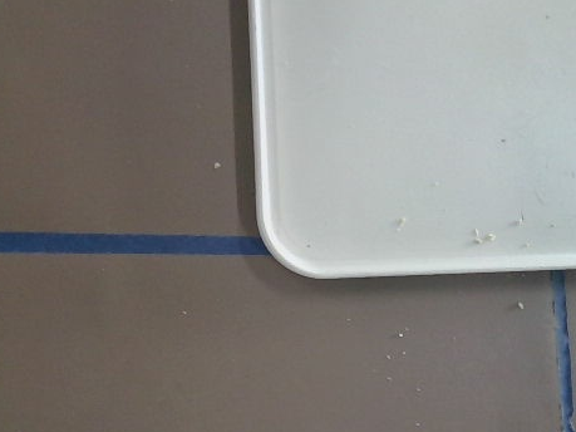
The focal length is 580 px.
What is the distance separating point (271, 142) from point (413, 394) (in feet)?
0.511

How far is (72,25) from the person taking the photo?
28.9 centimetres

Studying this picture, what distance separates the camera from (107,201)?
0.280 metres

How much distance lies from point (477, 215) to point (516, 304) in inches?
2.26

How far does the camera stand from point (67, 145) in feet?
0.913

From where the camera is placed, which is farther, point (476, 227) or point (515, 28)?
point (515, 28)

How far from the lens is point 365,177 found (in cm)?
32.5

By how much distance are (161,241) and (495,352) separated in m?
0.199

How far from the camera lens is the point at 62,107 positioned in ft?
0.920

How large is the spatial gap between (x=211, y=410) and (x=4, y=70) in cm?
18.9

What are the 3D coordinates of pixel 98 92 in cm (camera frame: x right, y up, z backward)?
(-9.3, 6.1, -28.8)

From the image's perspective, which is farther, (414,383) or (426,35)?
(426,35)

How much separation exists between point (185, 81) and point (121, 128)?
4.2cm

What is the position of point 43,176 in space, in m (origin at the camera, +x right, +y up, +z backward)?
(-0.115, 0.019, -0.272)

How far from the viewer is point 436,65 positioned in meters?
0.353

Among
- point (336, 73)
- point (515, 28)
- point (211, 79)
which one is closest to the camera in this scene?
point (211, 79)

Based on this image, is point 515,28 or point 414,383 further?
point 515,28

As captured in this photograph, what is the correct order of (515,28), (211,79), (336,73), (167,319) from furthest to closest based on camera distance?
(515,28) → (336,73) → (211,79) → (167,319)

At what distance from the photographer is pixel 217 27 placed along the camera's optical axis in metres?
0.314

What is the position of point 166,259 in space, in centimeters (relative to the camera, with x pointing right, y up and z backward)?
(-6.0, -2.1, -28.4)

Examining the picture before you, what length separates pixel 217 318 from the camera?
0.287 m

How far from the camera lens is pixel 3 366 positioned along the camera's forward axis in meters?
0.252

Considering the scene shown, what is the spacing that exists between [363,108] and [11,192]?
188mm
